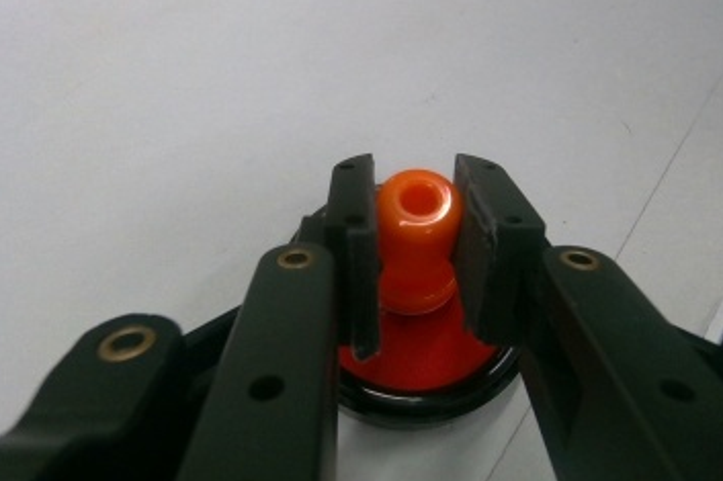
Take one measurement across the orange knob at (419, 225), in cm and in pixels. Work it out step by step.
Real span ≈ 3.2 cm
Edges: (419, 170), (419, 312)
Span in pixels = 312 − 170 = 142 px
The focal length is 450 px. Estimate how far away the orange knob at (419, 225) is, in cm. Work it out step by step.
Depth = focal length × real span / span in pixels = 450 × 3.2 / 142 = 10.1 cm
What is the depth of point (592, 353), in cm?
5.6
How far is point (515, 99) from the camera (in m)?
0.176
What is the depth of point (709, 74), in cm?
19.0
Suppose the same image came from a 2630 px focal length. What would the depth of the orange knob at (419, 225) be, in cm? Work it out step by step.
Depth = focal length × real span / span in pixels = 2630 × 3.2 / 142 = 59.3 cm
